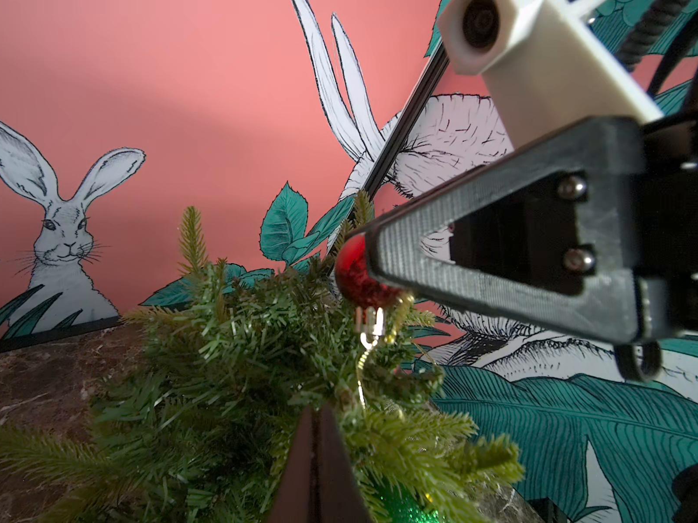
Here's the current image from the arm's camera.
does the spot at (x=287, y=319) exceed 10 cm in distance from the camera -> Yes.
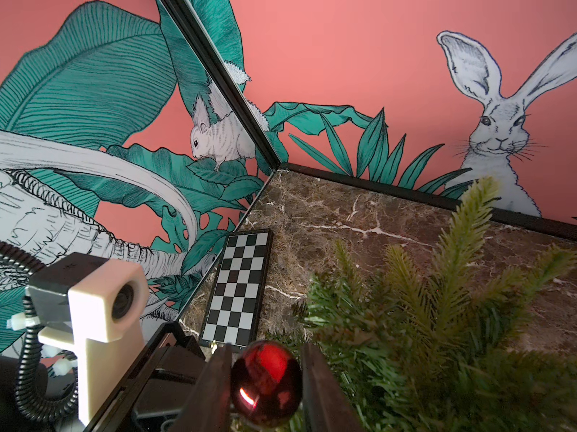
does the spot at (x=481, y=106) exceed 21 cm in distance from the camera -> Yes.
